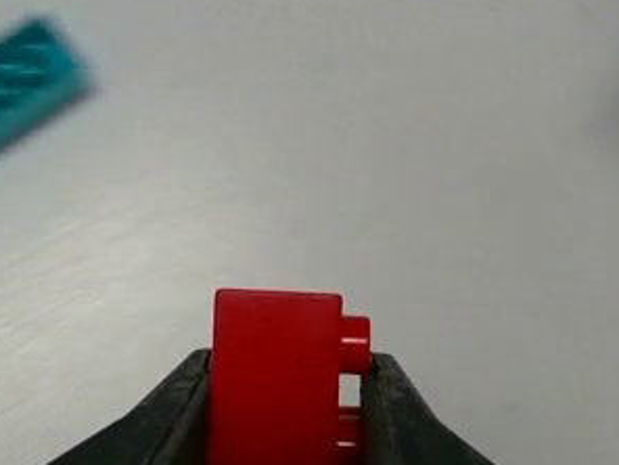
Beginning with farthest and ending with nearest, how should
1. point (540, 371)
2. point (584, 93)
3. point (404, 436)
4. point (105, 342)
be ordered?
1. point (584, 93)
2. point (540, 371)
3. point (105, 342)
4. point (404, 436)

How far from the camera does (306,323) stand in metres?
0.132

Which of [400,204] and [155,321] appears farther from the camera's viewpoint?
[400,204]

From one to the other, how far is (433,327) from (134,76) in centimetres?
17.3

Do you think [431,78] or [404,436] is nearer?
[404,436]

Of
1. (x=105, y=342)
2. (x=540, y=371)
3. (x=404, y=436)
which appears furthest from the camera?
(x=540, y=371)

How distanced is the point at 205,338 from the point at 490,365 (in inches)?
5.04

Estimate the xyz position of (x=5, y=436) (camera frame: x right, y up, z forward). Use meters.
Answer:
(-0.122, -0.082, 0.327)

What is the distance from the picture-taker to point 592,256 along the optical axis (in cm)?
38.7

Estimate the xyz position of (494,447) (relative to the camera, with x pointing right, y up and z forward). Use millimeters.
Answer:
(82, -96, 360)

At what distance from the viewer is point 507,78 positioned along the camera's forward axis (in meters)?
0.399

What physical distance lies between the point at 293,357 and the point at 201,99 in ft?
0.846

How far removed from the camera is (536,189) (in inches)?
15.33

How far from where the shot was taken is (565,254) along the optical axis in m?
0.385

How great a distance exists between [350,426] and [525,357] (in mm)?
259

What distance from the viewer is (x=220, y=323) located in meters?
0.131

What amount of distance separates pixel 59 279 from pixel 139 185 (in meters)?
0.052

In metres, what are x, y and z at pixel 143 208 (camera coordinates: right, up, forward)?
(-0.071, 0.010, 0.356)

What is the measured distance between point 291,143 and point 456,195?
80mm

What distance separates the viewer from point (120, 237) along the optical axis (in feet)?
1.155

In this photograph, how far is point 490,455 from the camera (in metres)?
0.359

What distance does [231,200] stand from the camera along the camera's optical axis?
0.363 m

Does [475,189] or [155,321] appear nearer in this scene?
[155,321]
